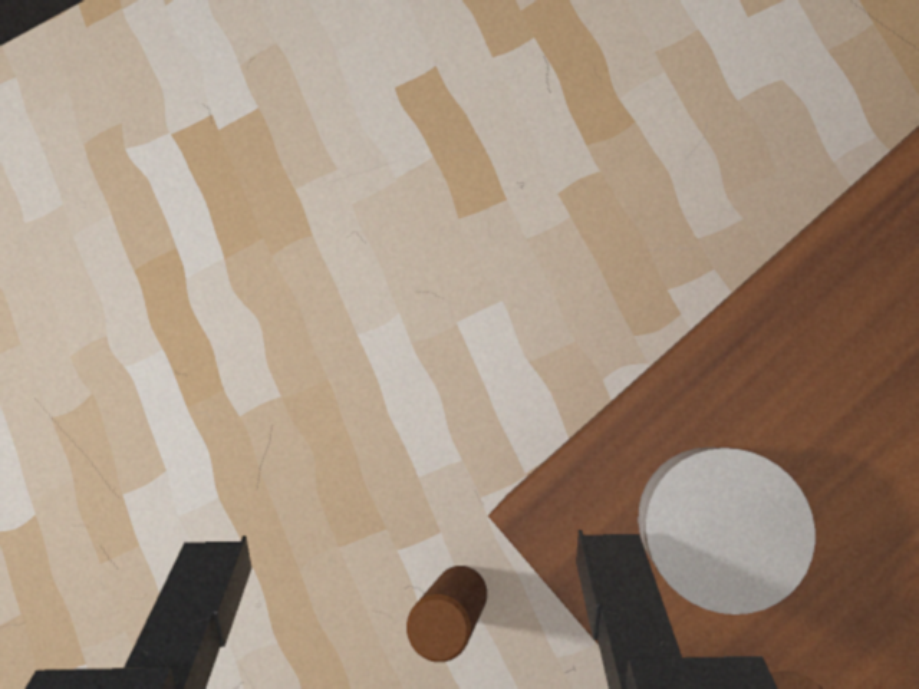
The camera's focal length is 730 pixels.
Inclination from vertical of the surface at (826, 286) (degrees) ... 90
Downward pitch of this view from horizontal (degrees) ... 79
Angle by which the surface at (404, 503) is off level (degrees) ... 0
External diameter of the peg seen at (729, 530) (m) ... 0.03
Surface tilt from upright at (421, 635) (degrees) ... 90
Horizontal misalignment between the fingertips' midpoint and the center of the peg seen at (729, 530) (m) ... 0.07
